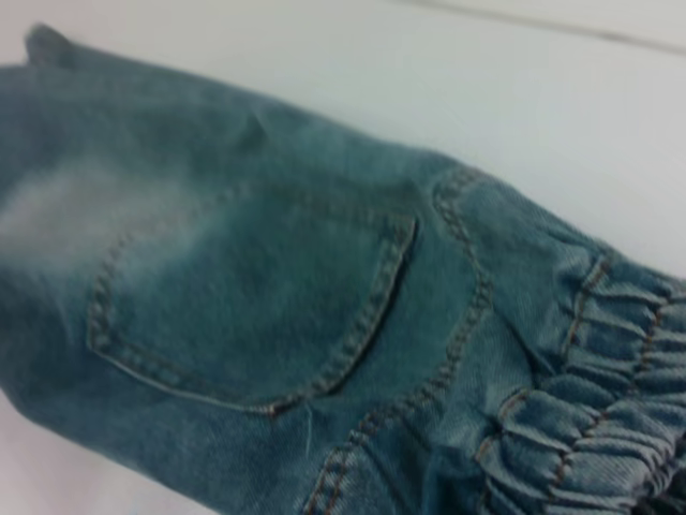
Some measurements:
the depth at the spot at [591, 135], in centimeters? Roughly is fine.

30 cm

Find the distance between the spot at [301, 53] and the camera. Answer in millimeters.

398 mm

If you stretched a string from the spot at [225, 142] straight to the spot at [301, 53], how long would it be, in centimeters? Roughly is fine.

10 cm

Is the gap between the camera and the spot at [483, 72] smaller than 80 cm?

yes

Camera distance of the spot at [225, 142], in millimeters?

336 mm

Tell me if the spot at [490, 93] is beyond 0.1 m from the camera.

yes

